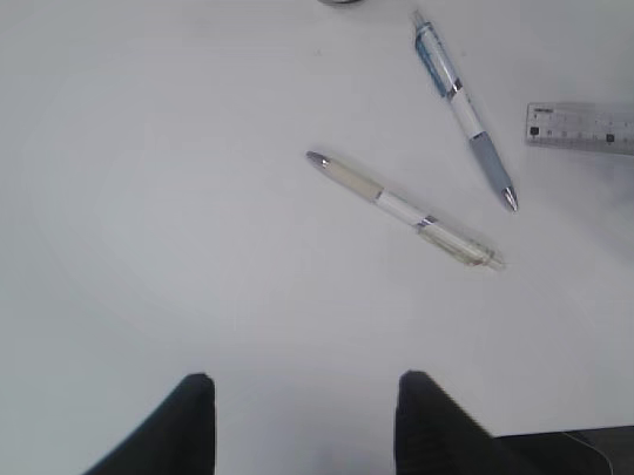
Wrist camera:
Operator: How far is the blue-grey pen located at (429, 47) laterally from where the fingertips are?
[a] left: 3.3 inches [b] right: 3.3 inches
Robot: b
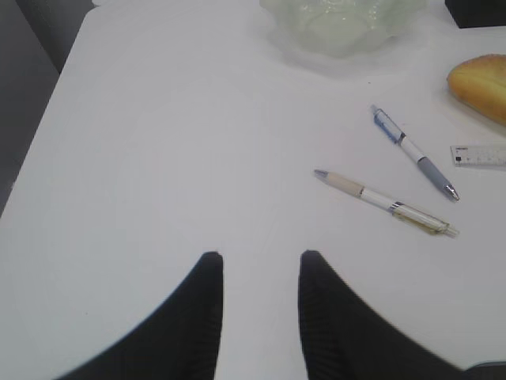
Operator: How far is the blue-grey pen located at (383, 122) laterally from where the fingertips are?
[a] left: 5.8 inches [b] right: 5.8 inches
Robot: b
